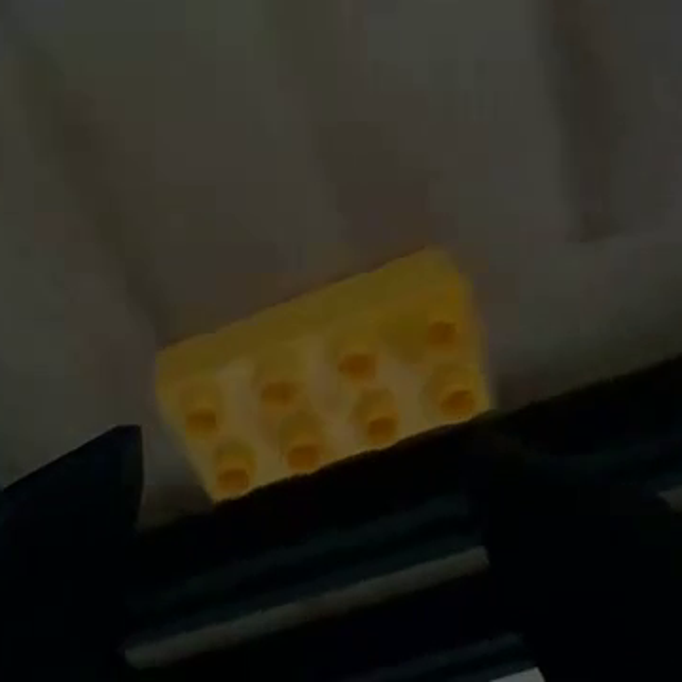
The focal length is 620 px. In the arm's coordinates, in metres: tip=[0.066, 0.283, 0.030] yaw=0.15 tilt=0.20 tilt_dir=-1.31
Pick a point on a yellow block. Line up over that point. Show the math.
Yellow block: pixel (298, 389)
Spot straight below the gripper: (303, 385)
Offset right in the image ≈ -0.001 m
Offset up in the image ≈ -0.001 m
Image right, in the arm's axes = (cos(yaw), sin(yaw)) = (cos(0.15), sin(0.15)) = (0.989, 0.149)
Image up, in the arm's axes = (-sin(yaw), cos(yaw)) = (-0.149, 0.989)
Move = offset right × image right + offset up × image up = -0.001 × (0.989, 0.149) + (-0.001) × (-0.149, 0.989) = (-0.001, -0.001) m
Goal = tip + move = (0.066, 0.283) + (-0.001, -0.001) = (0.065, 0.282) m
Length of the move = √((-0.001)² + (-0.001)²) = 0.001 m
Lined up before moving (within 0.02 m)? 0.001 < 0.02, so yes
